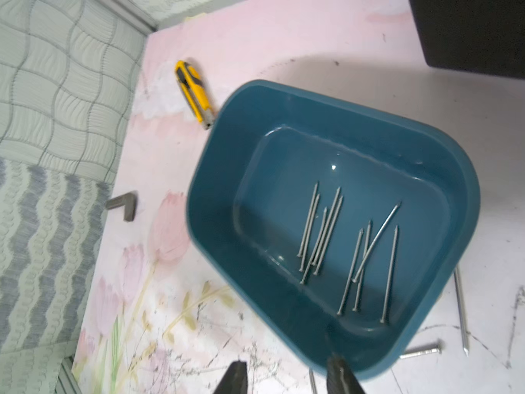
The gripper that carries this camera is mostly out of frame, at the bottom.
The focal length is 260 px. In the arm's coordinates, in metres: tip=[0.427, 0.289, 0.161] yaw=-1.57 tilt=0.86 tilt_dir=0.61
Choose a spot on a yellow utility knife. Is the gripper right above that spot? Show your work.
Yellow utility knife: pixel (189, 79)
Where the gripper would land: (381, 325)
Offset right in the picture ≈ -0.256 m
Offset up in the picture ≈ 0.314 m
Picture right, in the arm's axes = (cos(yaw), sin(yaw)) = (cos(-1.57), sin(-1.57)) = (0.001, -1.000)
Picture up, in the arm's axes = (-sin(yaw), cos(yaw)) = (1.000, 0.001)
Move = offset right × picture right + offset up × picture up = -0.256 × (0.001, -1.000) + 0.314 × (1.000, 0.001) = (0.314, 0.256) m
Target = tip + move = (0.427, 0.289) + (0.314, 0.256) = (0.741, 0.545) m
Distance to move = √(0.314² + 0.256²) = 0.405 m
Lined up (within 0.02 m)? 0.405 ≥ 0.02, so no
